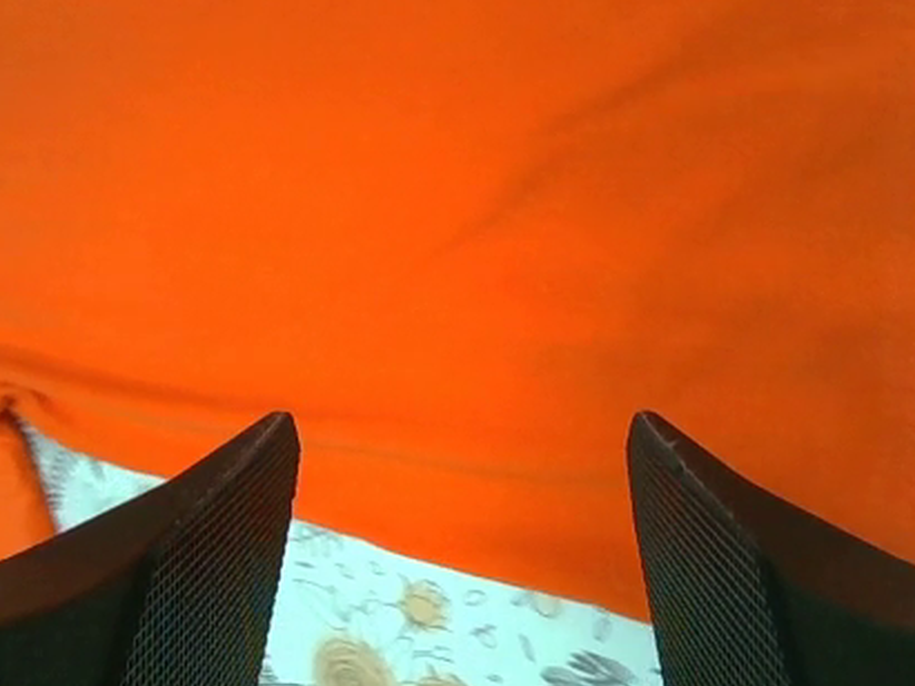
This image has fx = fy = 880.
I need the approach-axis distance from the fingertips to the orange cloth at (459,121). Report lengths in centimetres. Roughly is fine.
11
